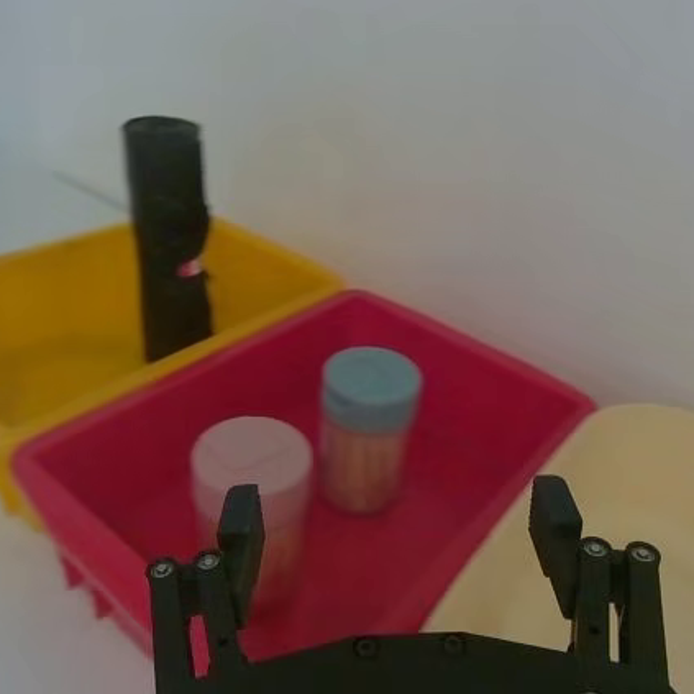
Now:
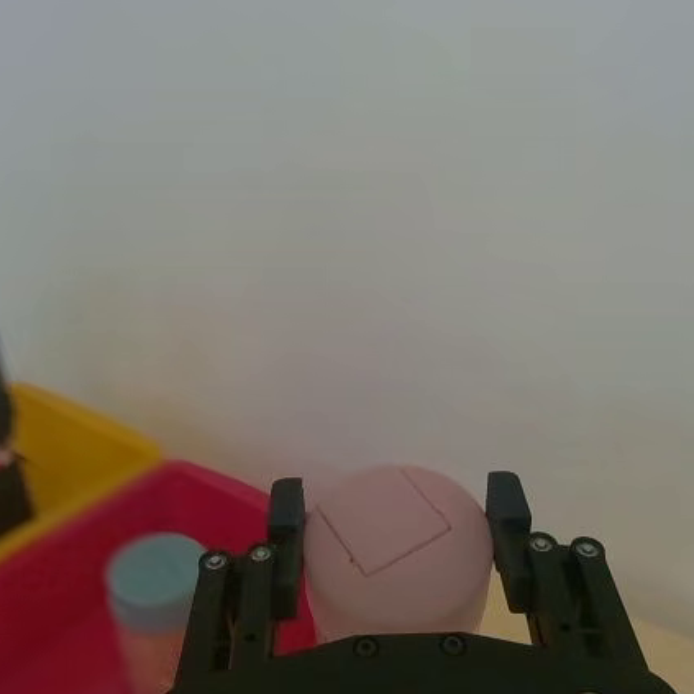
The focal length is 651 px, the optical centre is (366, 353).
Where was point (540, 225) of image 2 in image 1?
out of view
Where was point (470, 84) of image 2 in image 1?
out of view
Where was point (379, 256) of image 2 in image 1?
[608, 86]
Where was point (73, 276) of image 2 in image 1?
[245, 106]
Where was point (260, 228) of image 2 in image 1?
[469, 53]
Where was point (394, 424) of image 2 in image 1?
[587, 273]
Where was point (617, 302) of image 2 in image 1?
out of view
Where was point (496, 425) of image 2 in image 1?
out of view
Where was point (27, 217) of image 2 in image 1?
[201, 41]
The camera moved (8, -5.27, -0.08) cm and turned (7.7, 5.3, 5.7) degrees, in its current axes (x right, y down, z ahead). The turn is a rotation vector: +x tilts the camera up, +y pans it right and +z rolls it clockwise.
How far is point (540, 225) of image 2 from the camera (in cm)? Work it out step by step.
Same point in image 1: out of view, so can't triangulate
Depth by eye ≈ 33.9 cm
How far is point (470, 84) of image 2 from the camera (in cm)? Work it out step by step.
Same point in image 1: out of view, so can't triangulate
Depth by eye ≈ 33.4 cm
